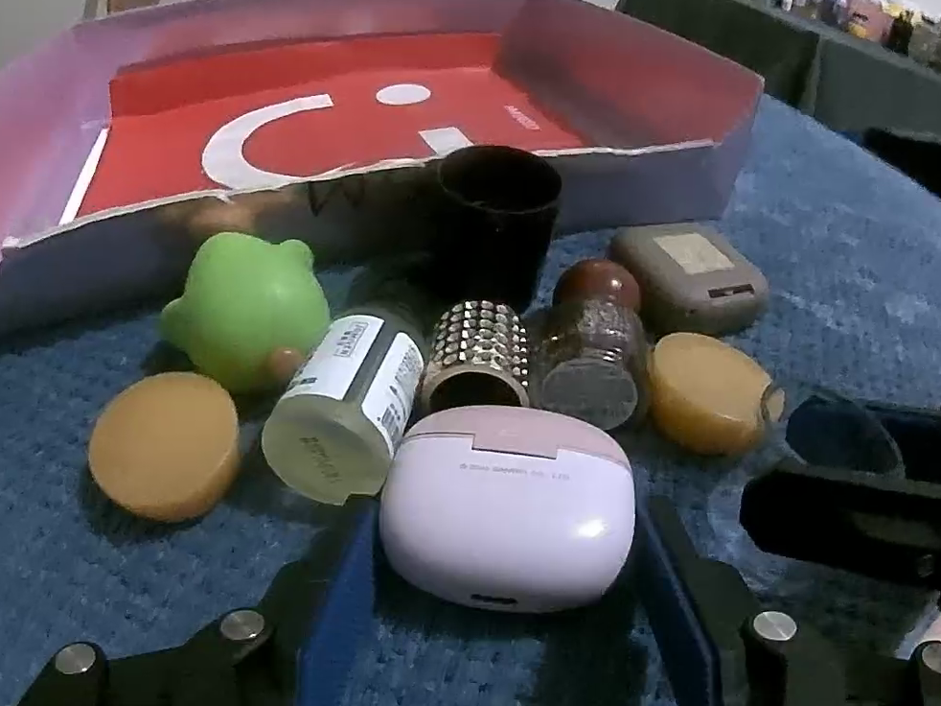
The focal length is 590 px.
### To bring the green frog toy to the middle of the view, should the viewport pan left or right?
left

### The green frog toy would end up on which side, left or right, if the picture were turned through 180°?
right

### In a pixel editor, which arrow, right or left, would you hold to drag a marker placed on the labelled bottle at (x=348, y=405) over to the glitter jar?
right

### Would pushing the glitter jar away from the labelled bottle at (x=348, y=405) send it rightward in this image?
yes

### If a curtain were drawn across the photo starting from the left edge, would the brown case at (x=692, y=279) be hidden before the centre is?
no

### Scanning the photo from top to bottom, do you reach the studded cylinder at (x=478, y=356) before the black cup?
no

